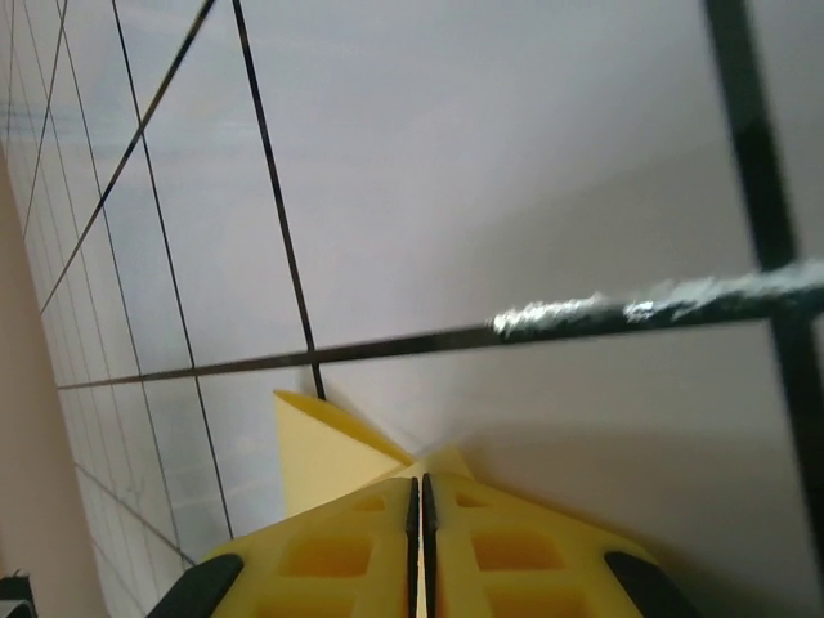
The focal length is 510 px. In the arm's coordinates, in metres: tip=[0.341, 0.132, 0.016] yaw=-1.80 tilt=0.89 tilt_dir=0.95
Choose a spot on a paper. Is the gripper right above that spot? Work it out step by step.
Paper: pixel (323, 451)
Spot straight below the gripper: (448, 489)
Offset right in the picture ≈ -0.038 m
Offset up in the picture ≈ -0.004 m
Picture right, in the arm's axes = (cos(yaw), sin(yaw)) = (cos(-1.80), sin(-1.80)) = (-0.227, -0.974)
Picture up, in the arm's axes = (-sin(yaw), cos(yaw)) = (0.974, -0.227)
Move = offset right × picture right + offset up × picture up = -0.038 × (-0.227, -0.974) + (-0.004) × (0.974, -0.227) = (0.005, 0.038) m
Goal = tip + move = (0.341, 0.132) + (0.005, 0.038) = (0.346, 0.170) m
Distance to move = √(0.005² + 0.038²) = 0.038 m
Lined up (within 0.02 m)? 0.038 ≥ 0.02, so no
